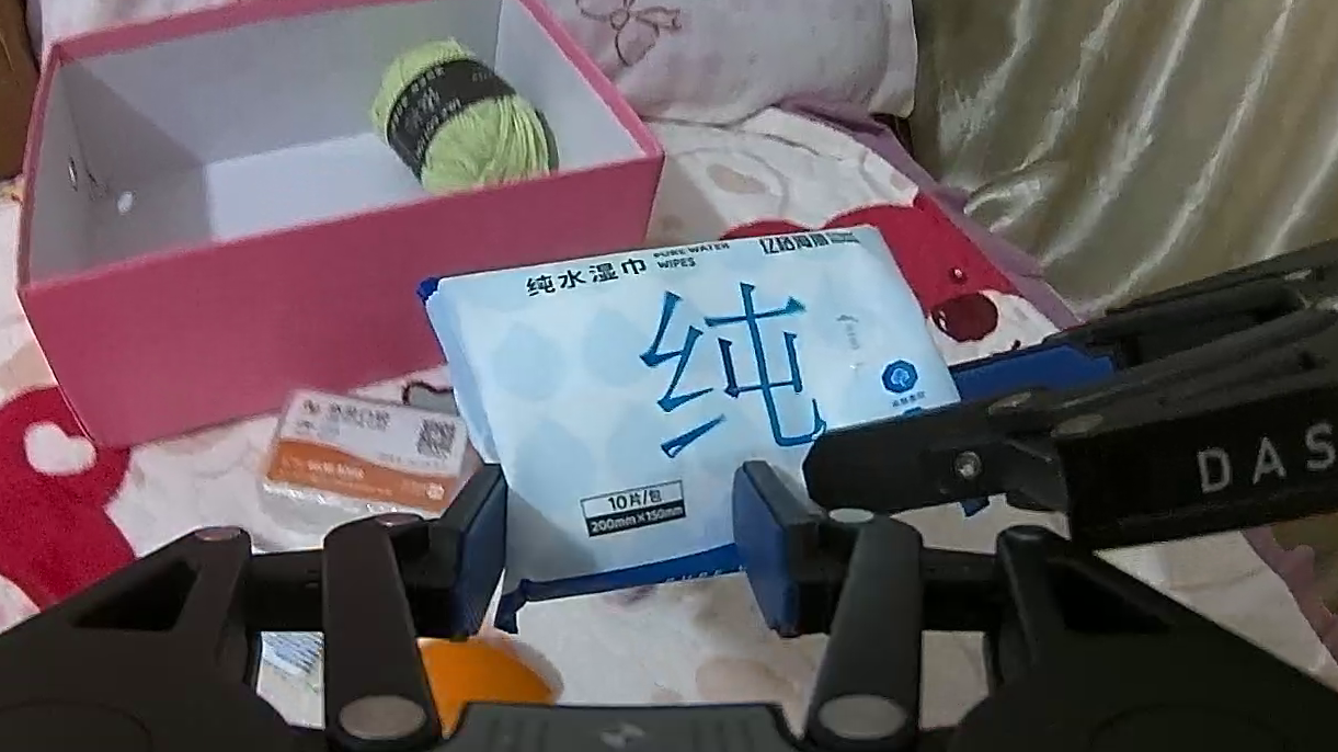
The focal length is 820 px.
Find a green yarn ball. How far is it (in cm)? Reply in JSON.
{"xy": [468, 123], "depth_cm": 43.1}
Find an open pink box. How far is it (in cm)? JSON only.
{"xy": [343, 316], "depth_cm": 33.8}
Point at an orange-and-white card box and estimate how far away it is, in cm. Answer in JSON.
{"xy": [365, 453], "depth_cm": 32.5}
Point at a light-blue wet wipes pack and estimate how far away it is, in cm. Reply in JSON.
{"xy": [695, 371], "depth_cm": 16.1}
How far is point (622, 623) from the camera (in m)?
0.311
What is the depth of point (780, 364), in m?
0.165
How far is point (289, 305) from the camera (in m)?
0.318
